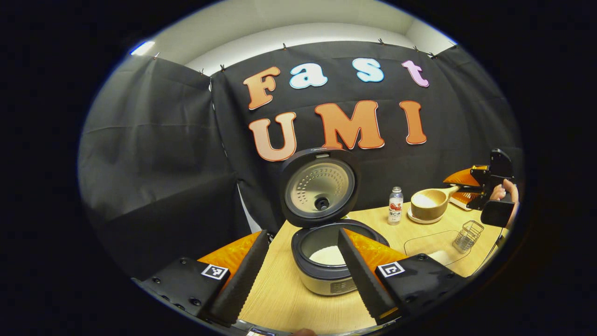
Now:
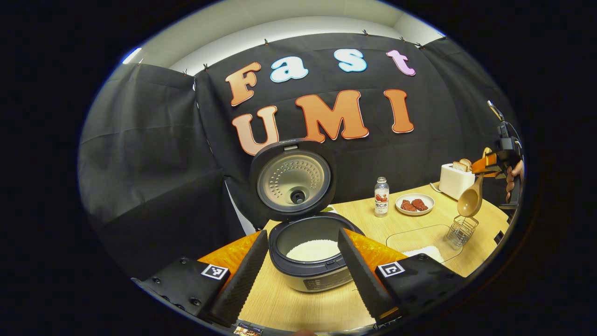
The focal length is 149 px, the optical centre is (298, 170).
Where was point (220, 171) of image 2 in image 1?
[233, 174]
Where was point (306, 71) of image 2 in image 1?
[325, 79]
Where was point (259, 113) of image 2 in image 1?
[277, 118]
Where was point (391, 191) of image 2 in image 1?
[404, 200]
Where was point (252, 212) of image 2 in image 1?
[263, 217]
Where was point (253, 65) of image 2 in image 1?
[272, 69]
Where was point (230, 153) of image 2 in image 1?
[244, 157]
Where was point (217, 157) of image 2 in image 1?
[231, 161]
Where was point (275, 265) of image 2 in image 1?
[301, 268]
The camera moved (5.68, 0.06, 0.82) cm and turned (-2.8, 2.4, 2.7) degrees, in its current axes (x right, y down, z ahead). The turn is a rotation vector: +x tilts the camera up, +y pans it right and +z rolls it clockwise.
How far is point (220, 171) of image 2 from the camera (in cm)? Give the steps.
Same point in image 1: (233, 174)
Lens distortion: too large to triangulate
Estimated depth ≈ 97.7 cm
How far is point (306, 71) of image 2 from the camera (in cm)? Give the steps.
Same point in image 1: (325, 79)
Lens distortion: too large to triangulate
Estimated depth ≈ 68.5 cm
